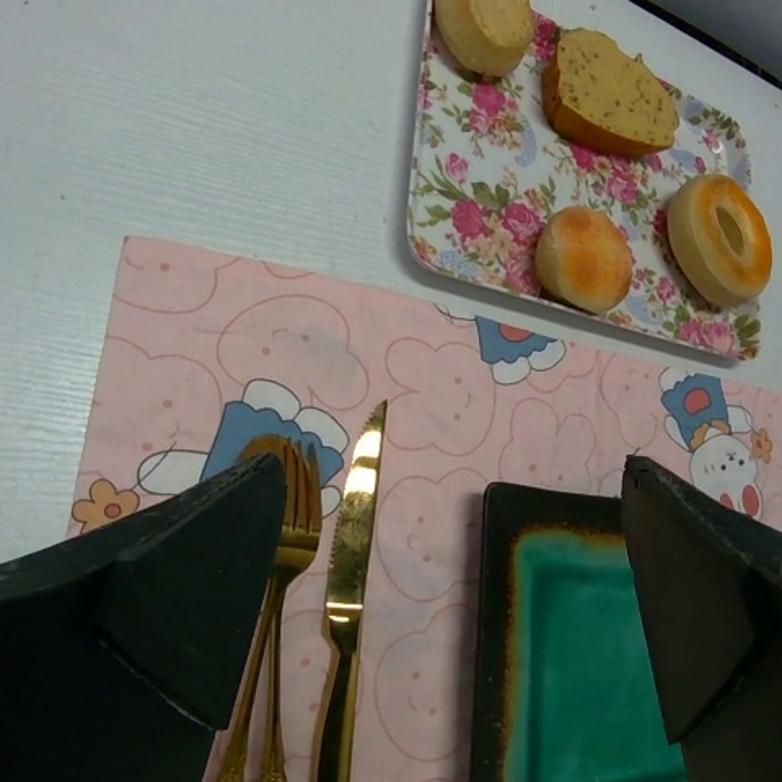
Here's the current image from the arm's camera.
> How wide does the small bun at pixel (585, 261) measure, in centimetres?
About 6.1 centimetres, judging by the image.
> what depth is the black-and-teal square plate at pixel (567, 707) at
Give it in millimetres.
About 349 millimetres from the camera.
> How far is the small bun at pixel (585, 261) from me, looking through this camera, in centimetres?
Somewhere near 38.4 centimetres.
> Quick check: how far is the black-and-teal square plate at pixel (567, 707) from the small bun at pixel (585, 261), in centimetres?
approx 25.5 centimetres
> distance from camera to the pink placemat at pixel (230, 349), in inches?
Looks like 12.1 inches.
